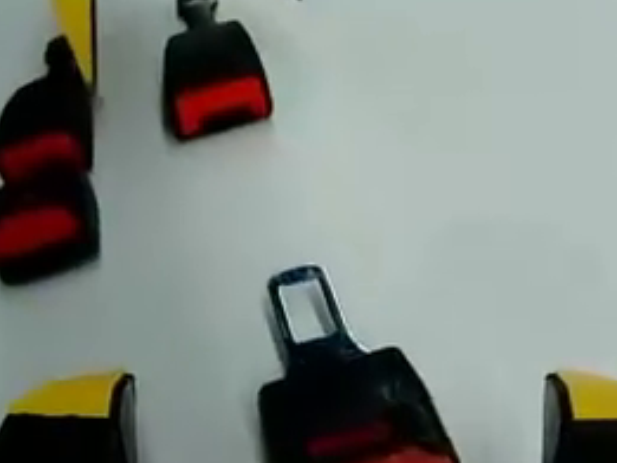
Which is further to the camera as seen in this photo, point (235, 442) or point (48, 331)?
point (48, 331)

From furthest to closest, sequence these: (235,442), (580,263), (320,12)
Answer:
(320,12) > (580,263) > (235,442)

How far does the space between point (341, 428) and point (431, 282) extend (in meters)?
0.073

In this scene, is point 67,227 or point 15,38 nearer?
point 67,227

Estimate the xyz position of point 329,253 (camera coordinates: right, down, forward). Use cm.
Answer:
(0.8, 0.9, 19.1)

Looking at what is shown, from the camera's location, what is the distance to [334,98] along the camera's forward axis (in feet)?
0.805

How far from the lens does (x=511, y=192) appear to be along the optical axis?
199 millimetres

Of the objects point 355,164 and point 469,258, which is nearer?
point 469,258

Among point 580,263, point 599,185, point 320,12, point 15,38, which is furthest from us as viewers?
point 15,38

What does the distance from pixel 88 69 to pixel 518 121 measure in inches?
8.61

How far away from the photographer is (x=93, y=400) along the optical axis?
9.5 centimetres

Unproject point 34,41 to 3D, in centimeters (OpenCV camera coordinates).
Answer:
(-21.8, -14.1, 32.8)

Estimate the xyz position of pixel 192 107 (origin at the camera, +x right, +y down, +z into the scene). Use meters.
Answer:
(-0.055, -0.057, 0.225)

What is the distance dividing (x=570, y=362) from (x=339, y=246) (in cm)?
9.8

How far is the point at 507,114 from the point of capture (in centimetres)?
22.6

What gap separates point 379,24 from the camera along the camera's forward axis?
283mm

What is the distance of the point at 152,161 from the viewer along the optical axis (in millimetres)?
232

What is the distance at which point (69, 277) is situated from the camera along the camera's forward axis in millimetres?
196

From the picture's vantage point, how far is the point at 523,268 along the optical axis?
17.7cm

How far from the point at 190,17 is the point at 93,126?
0.346ft

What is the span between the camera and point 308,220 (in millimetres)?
202

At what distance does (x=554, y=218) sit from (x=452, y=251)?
48 millimetres

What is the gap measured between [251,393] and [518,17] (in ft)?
0.888
